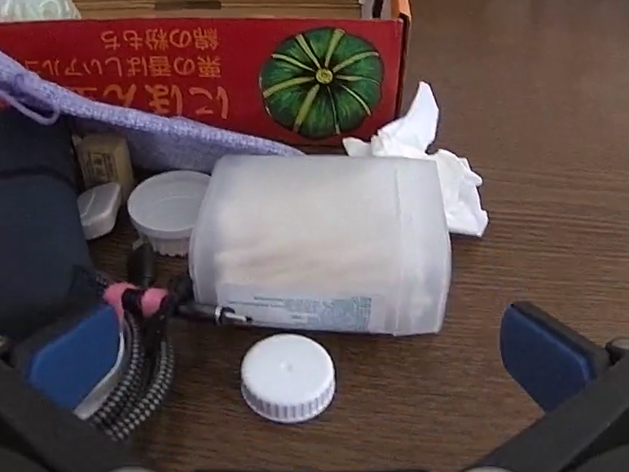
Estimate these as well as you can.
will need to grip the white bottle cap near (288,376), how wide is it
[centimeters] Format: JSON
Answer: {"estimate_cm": 3.0}
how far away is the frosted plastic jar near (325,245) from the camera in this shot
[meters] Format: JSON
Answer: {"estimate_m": 0.192}
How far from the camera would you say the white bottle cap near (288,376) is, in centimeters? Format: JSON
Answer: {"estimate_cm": 18.2}
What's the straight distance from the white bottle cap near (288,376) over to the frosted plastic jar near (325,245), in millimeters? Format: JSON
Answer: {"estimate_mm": 43}
